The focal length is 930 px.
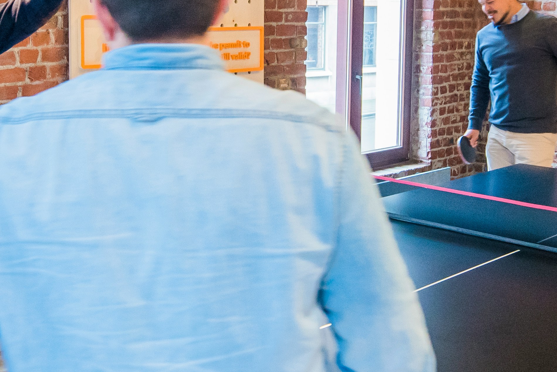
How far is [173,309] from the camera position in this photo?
39.2 inches

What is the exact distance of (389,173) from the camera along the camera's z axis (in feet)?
19.2

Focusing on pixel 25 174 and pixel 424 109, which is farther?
pixel 424 109

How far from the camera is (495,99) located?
4850 millimetres

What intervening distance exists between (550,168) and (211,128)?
340 cm

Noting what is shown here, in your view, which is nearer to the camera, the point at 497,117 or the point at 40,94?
the point at 40,94

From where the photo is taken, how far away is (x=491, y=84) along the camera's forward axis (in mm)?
4858

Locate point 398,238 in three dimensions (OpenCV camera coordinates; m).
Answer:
(0.39, 0.17, 3.00)

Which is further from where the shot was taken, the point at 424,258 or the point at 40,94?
the point at 424,258

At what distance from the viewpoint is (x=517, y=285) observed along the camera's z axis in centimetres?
251

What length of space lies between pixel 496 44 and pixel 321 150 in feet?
12.9

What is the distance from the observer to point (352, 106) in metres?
5.70

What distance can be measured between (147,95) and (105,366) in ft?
0.98

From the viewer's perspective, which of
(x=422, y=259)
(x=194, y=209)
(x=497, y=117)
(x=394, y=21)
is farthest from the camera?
(x=394, y=21)

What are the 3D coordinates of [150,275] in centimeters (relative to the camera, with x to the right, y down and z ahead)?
(-14, 10, 100)

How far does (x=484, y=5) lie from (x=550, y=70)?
47cm

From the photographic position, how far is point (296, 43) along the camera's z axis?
501 centimetres

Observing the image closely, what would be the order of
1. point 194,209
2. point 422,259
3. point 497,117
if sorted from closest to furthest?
point 194,209 → point 422,259 → point 497,117

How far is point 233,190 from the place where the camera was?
1001 millimetres

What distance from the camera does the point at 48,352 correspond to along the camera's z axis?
1.07 m

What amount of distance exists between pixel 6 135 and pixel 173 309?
284 mm

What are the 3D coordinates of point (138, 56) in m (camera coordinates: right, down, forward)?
(-0.16, -0.15, 1.05)

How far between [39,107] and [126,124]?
0.12 meters
